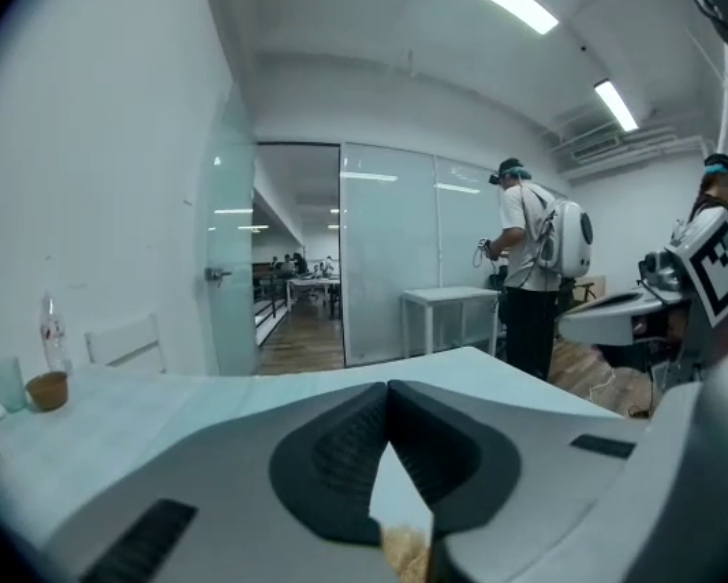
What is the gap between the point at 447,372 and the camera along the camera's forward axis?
42.7cm

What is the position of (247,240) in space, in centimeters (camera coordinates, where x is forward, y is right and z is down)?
(169.8, -104.3, -43.7)

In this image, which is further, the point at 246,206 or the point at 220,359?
the point at 246,206

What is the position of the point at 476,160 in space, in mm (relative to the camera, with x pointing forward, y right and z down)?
(2097, 1409, -1674)

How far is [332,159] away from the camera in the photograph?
6.405ft

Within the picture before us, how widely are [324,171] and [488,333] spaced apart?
2.742m

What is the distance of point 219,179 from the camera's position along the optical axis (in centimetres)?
112.5

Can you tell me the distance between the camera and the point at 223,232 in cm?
126.5

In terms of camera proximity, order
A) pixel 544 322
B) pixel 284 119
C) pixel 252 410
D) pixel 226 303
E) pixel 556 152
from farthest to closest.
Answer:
pixel 556 152 > pixel 284 119 > pixel 226 303 > pixel 544 322 > pixel 252 410

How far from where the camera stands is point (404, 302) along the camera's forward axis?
2029 millimetres

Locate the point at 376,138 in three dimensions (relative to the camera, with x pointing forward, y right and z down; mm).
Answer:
(1795, 100, -1572)

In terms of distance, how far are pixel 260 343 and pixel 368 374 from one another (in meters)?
2.514

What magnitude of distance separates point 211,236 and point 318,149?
1382 millimetres

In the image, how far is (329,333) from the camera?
302.3 cm

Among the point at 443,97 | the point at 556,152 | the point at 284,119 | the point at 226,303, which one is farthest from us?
the point at 556,152

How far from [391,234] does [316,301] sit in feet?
9.114

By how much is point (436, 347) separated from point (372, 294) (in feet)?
3.059

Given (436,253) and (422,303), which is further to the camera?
(436,253)

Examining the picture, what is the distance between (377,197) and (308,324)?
244.1 centimetres

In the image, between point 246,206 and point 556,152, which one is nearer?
point 246,206

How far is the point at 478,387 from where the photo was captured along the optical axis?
1.162 ft

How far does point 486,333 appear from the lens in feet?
7.350

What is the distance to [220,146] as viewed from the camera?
1.053m
